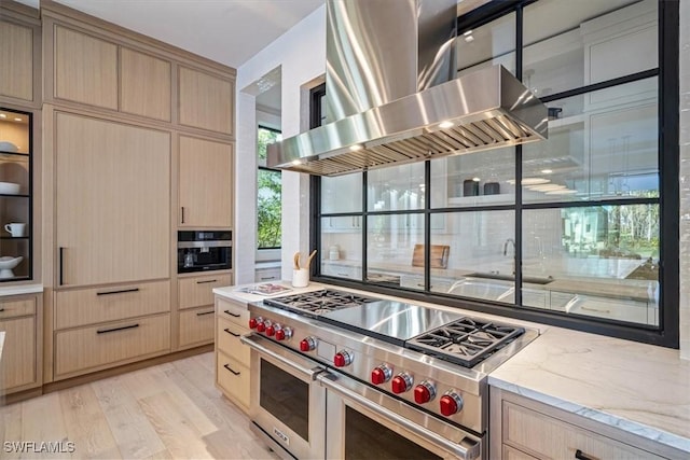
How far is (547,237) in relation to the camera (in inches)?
64.0

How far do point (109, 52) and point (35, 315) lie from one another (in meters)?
2.15

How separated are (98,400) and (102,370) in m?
0.39

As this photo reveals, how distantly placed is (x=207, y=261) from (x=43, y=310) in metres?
1.27

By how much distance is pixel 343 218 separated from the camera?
8.44 ft

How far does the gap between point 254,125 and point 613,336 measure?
3491 mm

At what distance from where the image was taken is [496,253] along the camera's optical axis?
202cm

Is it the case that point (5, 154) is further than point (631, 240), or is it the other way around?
point (5, 154)

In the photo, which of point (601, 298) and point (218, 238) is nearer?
point (601, 298)

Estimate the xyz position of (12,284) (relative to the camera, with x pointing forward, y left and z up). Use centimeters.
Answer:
(245, 246, -41)

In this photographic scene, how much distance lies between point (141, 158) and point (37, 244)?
1.00 metres

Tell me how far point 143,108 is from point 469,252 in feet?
9.75

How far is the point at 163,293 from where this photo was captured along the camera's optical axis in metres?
3.03

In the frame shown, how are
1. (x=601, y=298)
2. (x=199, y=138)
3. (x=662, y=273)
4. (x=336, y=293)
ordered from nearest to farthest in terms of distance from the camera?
(x=662, y=273) < (x=601, y=298) < (x=336, y=293) < (x=199, y=138)

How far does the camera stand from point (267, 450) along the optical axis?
190 cm

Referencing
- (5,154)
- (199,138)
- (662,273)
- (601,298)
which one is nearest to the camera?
(662,273)

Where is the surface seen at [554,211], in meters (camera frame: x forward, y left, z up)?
(1.58, -1.00, 0.09)

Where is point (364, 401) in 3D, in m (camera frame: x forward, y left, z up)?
(1.24, -0.07, -0.64)

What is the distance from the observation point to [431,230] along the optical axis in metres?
2.05

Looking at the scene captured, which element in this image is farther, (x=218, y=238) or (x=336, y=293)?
(x=218, y=238)

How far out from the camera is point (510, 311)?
1.57 metres

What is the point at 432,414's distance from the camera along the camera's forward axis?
1084 millimetres

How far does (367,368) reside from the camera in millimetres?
1272
